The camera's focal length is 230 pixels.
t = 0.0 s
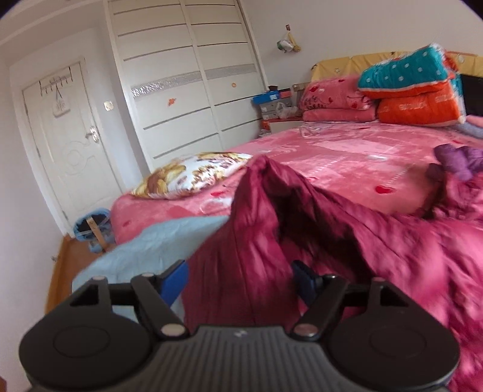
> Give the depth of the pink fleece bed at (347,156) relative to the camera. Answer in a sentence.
The pink fleece bed at (347,156) sits about 71.4 cm away.
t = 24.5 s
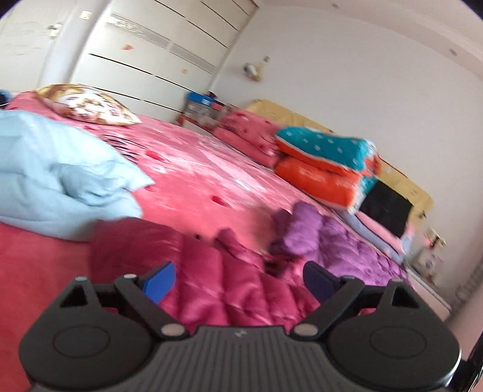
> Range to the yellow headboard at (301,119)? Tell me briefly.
Roughly 179.5 cm.
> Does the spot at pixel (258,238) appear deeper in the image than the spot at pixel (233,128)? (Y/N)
N
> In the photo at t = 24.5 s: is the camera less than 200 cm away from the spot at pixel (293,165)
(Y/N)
Y
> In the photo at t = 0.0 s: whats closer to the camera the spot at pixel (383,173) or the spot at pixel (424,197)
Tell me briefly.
the spot at pixel (424,197)
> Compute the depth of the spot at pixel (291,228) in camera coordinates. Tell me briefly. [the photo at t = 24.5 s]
Somewhere near 44.8 cm.
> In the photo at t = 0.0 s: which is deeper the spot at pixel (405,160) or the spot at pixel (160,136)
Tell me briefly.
the spot at pixel (160,136)
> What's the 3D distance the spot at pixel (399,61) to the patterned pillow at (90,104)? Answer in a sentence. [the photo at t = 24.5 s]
They're about 218.9 cm apart.
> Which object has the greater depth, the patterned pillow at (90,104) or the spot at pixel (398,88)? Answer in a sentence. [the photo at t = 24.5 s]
The spot at pixel (398,88) lies farther out.
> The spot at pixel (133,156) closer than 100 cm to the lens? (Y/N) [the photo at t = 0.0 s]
N
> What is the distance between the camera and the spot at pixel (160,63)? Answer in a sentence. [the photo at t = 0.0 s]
It's about 168.7 cm away.
